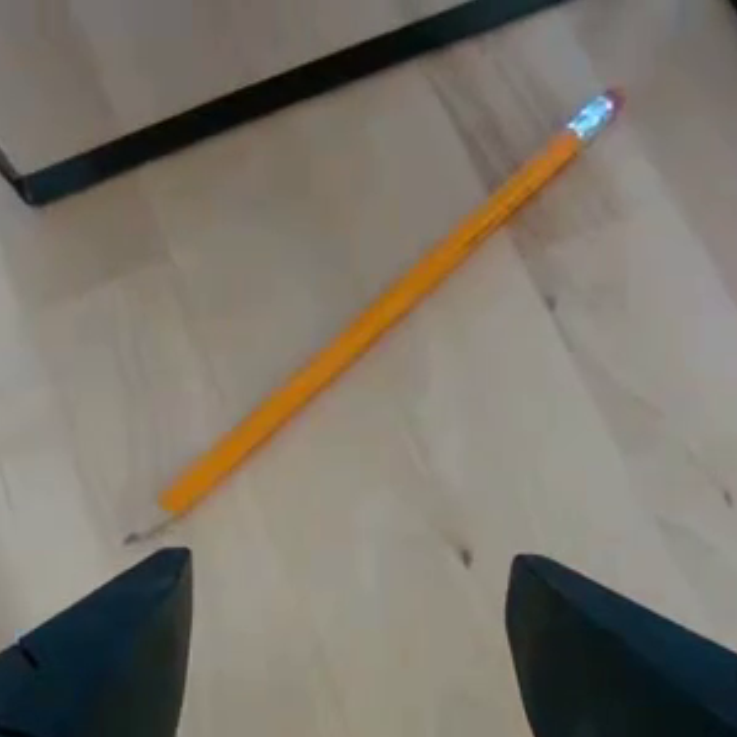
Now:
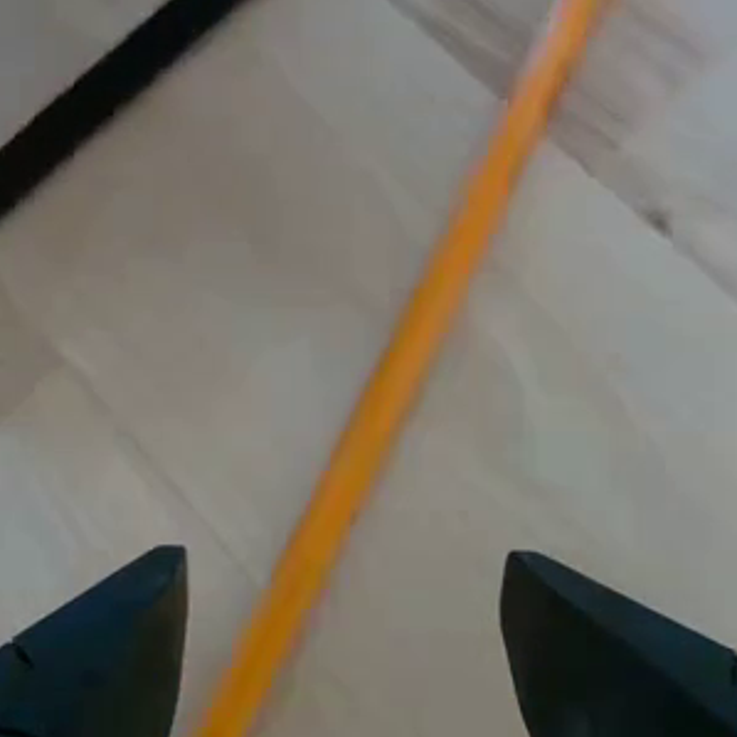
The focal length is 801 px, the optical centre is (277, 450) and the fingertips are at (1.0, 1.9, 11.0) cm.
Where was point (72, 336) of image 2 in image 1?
[178, 243]
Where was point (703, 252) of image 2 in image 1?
[569, 332]
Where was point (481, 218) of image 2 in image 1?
[445, 260]
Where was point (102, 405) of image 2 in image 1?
[179, 288]
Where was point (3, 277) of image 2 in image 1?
[151, 193]
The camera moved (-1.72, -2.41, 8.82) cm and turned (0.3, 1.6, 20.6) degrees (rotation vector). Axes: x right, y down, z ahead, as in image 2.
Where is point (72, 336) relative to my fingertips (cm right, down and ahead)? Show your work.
In image 1: (178, 243)
Lens distortion: small
With the camera's turn undone = (178, 243) rotated by (-0.3, -1.6, -20.6) degrees = (90, 299)
Disparity in y = 299 - 336 = -37 px
Pixels from centre = 299 - 450 = -151 px
Depth = (focal length × move down - pixels from centre × move ahead) / disparity = (801 × (-2.41) - (-151) × 8.82) / (-37) = (-1930.41 - (-1331.82)) / (-37) = -598.59 / (-37) = 16.2 cm
Right of the camera = (x - centre x) × depth / focal length = (72 - 277) × 16.2 / 801 = -4.1 cm
Down from the camera = (y - centre y) × depth / focal length = (336 - 450) × 16.2 / 801 = -2.3 cm
From the fingertips = (right, down, depth) - fingertips = (-4.1, -2.3, 16.2) - (1.0, 1.9, 11.0) = (-5.1, -4.2, 5.2) cm
Between the fingers? no
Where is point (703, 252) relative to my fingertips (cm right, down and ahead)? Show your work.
In image 1: (569, 332)
Lens distortion: small
With the camera's turn undone = (569, 332) rotated by (-0.3, -1.6, -20.6) degrees = (485, 247)
Disparity in x = 485 - 703 = -218 px
Pixels from centre = 485 - 277 = 208 px
Depth = (focal length × move right - pixels from centre × move ahead) / disparity = (801 × (-1.72) - 208 × 8.82) / (-218) = (-1377.72 - 1834.56) / (-218) = -3212.28 / (-218) = 14.7 cm
Right of the camera = (x - centre x) × depth / focal length = (703 - 277) × 14.7 / 801 = 7.8 cm
Down from the camera = (y - centre y) × depth / focal length = (252 - 450) × 14.7 / 801 = -3.6 cm
From the fingertips = (right, down, depth) - fingertips = (7.8, -3.6, 14.7) - (1.0, 1.9, 11.0) = (6.8, -5.5, 3.7) cm
Between the fingers? no
